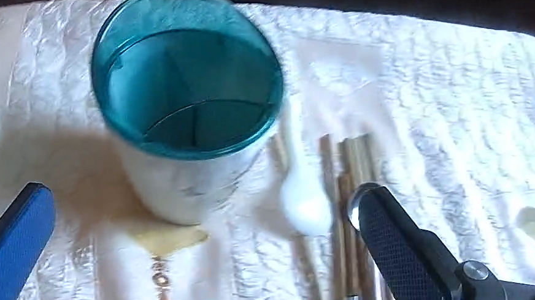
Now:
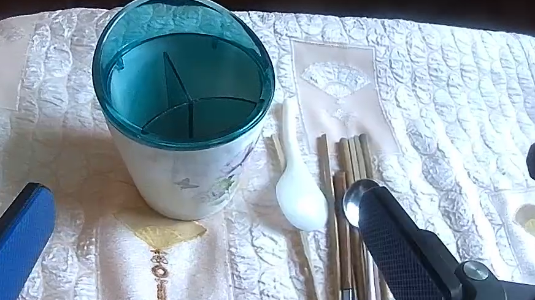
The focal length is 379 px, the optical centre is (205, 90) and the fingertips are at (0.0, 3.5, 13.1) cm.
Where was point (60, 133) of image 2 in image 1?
[53, 132]
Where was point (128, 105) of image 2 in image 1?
[127, 106]
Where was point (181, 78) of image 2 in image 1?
[184, 78]
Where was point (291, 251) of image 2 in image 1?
[295, 257]
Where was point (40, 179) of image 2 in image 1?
[37, 179]
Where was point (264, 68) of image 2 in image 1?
[273, 70]
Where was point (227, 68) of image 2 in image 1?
[233, 69]
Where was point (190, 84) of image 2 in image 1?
[193, 85]
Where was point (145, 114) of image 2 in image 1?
[146, 118]
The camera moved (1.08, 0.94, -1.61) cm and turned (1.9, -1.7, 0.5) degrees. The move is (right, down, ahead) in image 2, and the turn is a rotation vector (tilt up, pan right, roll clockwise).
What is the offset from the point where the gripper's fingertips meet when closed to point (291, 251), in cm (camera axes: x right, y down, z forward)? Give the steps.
In image 1: (295, 257)
Lens distortion: too large to triangulate
Depth: about 27.8 cm
Right of the camera: about 6.8 cm
Down from the camera: about 12.9 cm
From the fingertips = (right, down, depth) - fingertips = (6.8, 12.9, 27.8) - (0.0, 3.5, 13.1) = (6.8, 9.4, 14.7) cm
Between the fingers? no
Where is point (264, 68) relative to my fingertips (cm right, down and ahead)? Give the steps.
In image 1: (273, 70)
Lens distortion: too large to triangulate
Depth: about 26.1 cm
Right of the camera = (x - centre x) * depth / focal length = (264 - 205) * 26.1 / 379 = 4.1 cm
Down from the camera = (y - centre y) * depth / focal length = (68 - 90) * 26.1 / 379 = -1.5 cm
From the fingertips = (right, down, depth) - fingertips = (4.1, -1.5, 26.1) - (0.0, 3.5, 13.1) = (4.1, -5.0, 13.0) cm
Between the fingers? no
